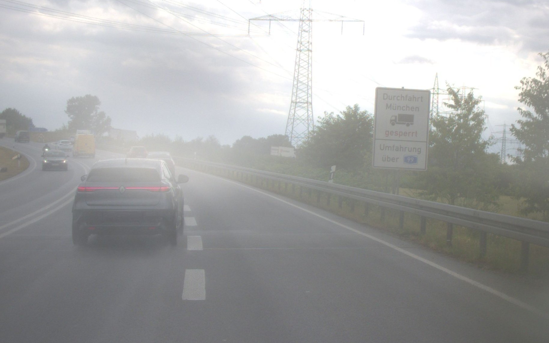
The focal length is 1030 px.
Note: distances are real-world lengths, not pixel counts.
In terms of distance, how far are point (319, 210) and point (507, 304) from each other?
718 inches

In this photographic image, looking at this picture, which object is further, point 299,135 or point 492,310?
point 299,135

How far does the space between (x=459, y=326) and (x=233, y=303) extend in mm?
2633

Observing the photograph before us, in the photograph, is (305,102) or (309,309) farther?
(305,102)

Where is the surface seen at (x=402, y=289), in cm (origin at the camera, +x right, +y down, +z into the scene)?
(152, 139, 1221)

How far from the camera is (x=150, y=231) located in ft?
52.7

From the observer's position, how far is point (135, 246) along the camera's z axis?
16032 mm

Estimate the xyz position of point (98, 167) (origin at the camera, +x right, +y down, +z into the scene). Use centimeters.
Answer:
(-275, -7, 1610)

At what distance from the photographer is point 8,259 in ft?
51.1

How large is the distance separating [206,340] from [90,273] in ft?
17.4

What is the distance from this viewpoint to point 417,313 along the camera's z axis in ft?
33.6

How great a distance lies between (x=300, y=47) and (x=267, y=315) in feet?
65.2

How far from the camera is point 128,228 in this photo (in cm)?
1604

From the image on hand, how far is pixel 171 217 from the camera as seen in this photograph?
1617 cm

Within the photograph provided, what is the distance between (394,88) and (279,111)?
3.34 m

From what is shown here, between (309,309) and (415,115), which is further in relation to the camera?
(415,115)

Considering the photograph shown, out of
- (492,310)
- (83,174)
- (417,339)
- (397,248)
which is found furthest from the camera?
(397,248)

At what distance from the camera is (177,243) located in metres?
16.1

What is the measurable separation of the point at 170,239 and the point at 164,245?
183 mm

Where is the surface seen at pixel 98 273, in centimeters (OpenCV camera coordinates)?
(-237, 135, 1381)

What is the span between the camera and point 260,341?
868 centimetres

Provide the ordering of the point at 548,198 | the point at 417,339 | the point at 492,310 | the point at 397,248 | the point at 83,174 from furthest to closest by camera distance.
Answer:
the point at 548,198, the point at 397,248, the point at 83,174, the point at 492,310, the point at 417,339

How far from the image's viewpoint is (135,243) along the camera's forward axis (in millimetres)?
16100
